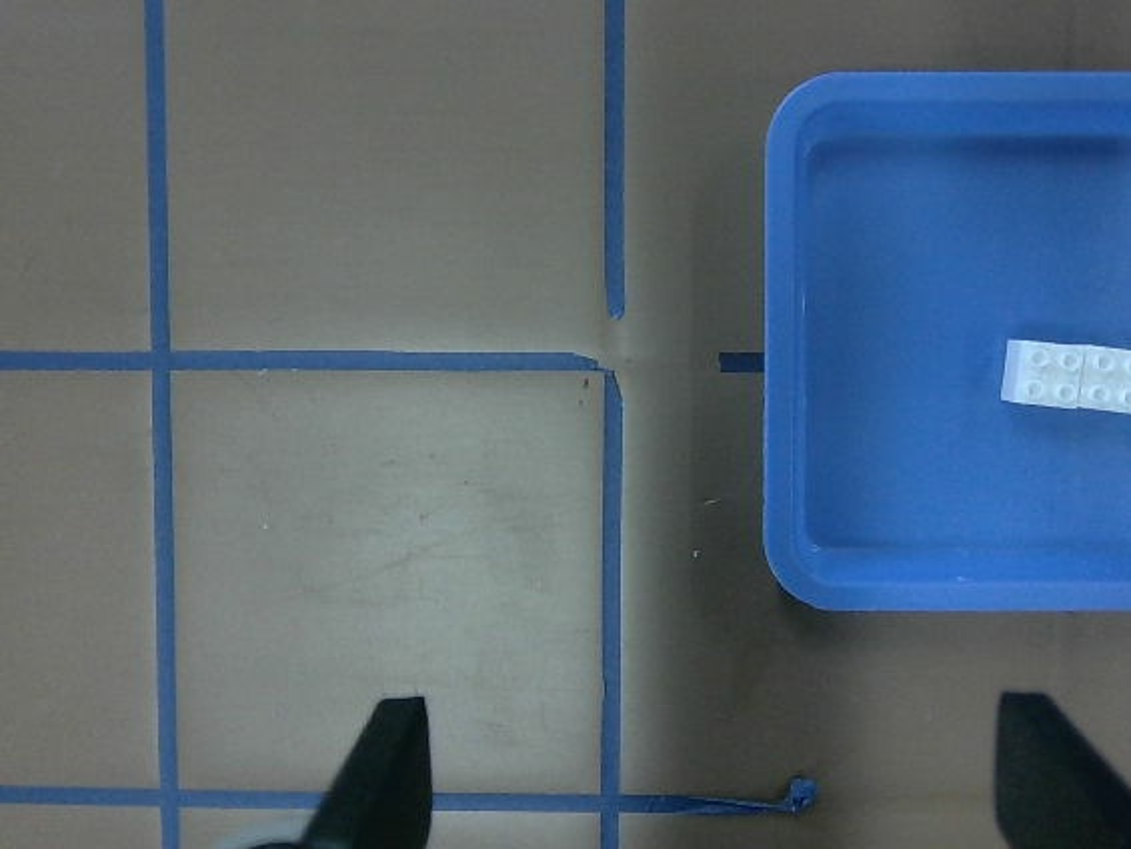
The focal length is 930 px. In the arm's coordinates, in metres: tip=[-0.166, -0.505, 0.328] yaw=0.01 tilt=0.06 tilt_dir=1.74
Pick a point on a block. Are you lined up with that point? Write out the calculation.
Block: at (1113, 373)
Going straight down, the gripper lands at: (675, 449)
Error right in the image ≈ 0.221 m
Error up in the image ≈ 0.041 m
Image right, in the arm's axes = (cos(yaw), sin(yaw)) = (cos(0.01), sin(0.01)) = (1.000, 0.010)
Image up, in the arm's axes = (-sin(yaw), cos(yaw)) = (-0.010, 1.000)
Move = error right × image right + error up × image up = 0.221 × (1.000, 0.010) + 0.041 × (-0.010, 1.000) = (0.221, 0.043) m
Goal = tip + move = (-0.166, -0.505) + (0.221, 0.043) = (0.055, -0.462) m
Distance to move = √(0.221² + 0.043²) = 0.225 m
Lined up (within 0.02 m)? 0.225 ≥ 0.02, so no
